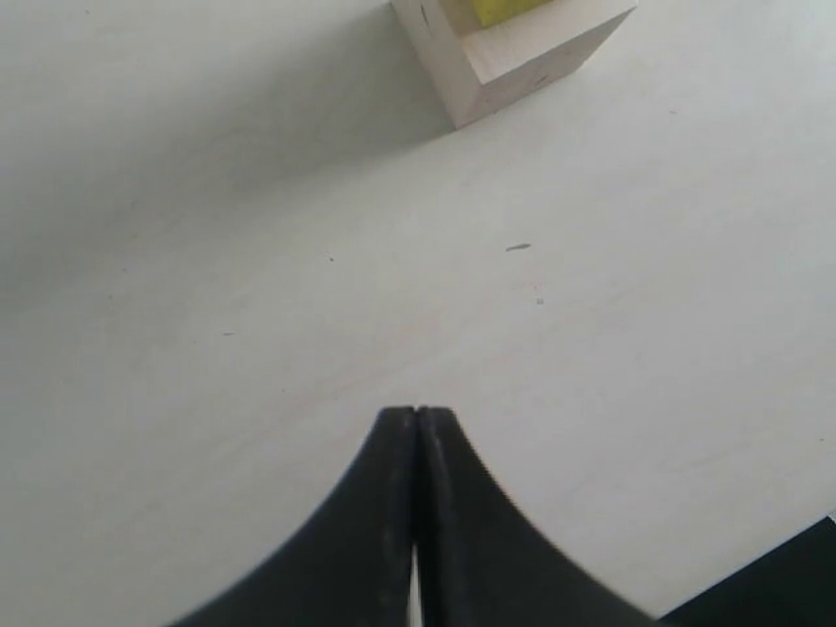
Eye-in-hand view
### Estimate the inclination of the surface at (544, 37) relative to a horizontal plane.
8 degrees

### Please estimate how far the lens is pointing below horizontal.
86 degrees

